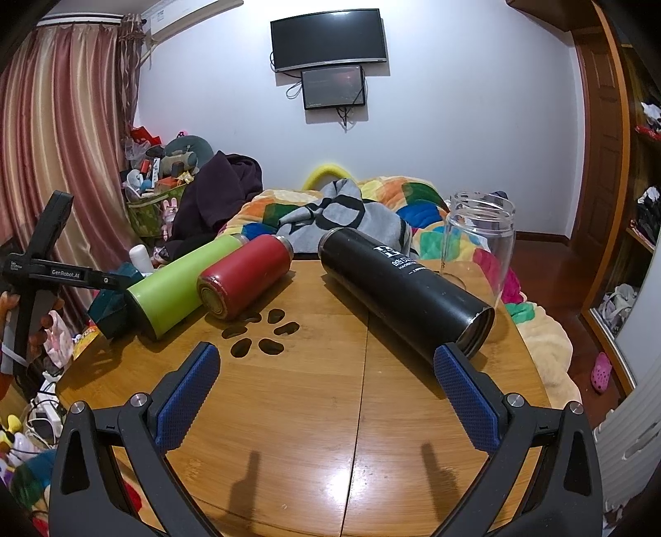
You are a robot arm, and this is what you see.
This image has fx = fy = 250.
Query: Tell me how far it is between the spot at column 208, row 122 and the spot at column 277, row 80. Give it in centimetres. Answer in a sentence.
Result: The distance from the spot at column 208, row 122 to the spot at column 277, row 80 is 63.5 cm.
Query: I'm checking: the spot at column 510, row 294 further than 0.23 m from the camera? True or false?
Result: True
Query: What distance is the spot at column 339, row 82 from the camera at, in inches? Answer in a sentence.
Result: The camera is separated from the spot at column 339, row 82 by 51.3 in.
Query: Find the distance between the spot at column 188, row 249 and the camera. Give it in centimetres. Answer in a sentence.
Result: The distance between the lens and the spot at column 188, row 249 is 77.0 cm.
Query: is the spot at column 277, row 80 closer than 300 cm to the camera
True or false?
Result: True
